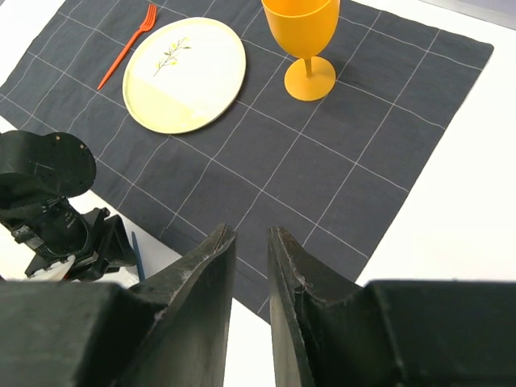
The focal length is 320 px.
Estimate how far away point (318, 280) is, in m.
0.079
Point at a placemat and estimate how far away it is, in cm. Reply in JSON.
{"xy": [326, 169], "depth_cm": 42.5}
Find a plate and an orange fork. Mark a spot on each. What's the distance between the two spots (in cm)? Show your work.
Plate: pixel (183, 76), depth ≈ 50.8 cm
Orange fork: pixel (149, 22), depth ≈ 55.8 cm
Offset across the image ≈ 13.7 cm
Depth offset = 55.8 − 50.8 = 5.0 cm
Total distance = √(offset across the image² + depth offset²) = √(13.7² + 5.0²) = 14.6 cm
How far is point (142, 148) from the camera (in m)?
0.495
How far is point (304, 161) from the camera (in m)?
0.435
